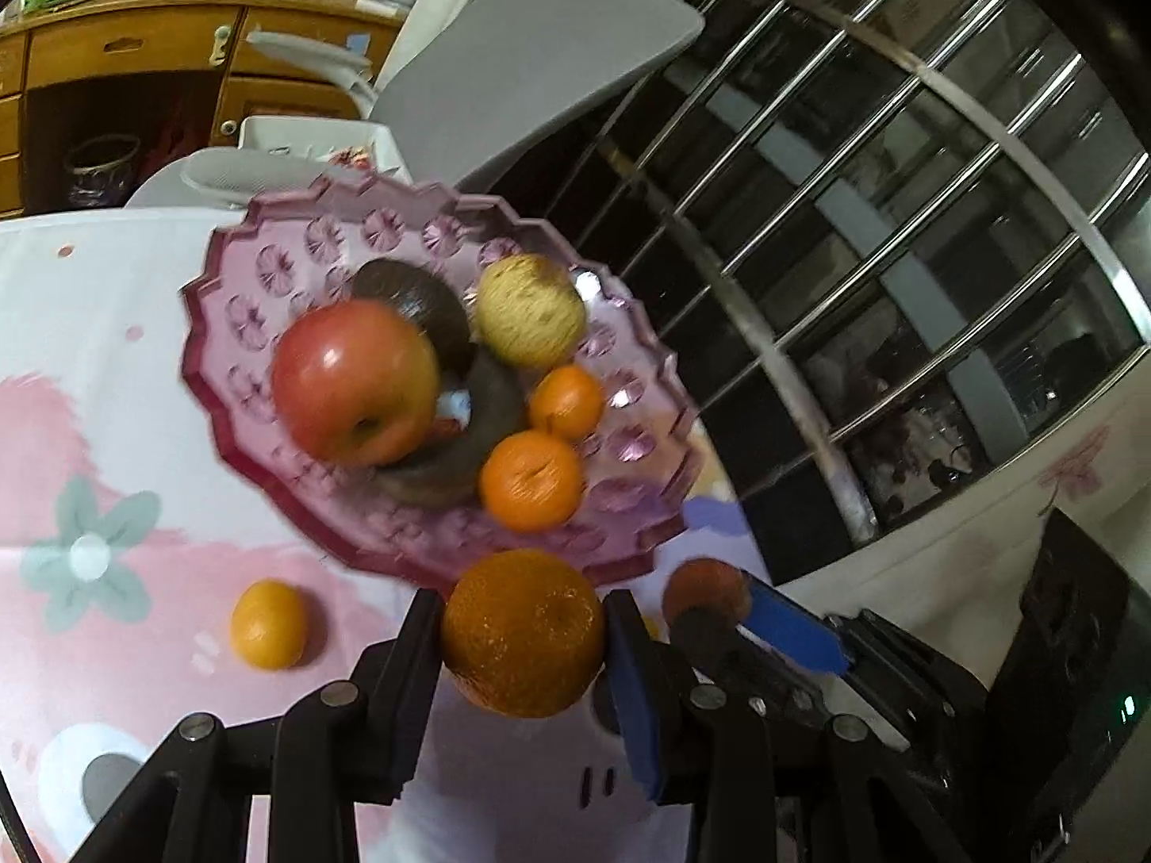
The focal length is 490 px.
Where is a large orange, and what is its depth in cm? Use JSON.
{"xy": [520, 631], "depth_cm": 9.8}
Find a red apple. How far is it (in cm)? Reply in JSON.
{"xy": [353, 380], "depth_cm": 15.8}
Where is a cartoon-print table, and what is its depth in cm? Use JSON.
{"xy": [121, 386], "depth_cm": 18.6}
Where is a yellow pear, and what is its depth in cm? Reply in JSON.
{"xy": [531, 308], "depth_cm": 25.0}
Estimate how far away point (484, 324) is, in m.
0.267
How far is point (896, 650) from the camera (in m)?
0.144
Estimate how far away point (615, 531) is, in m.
0.222
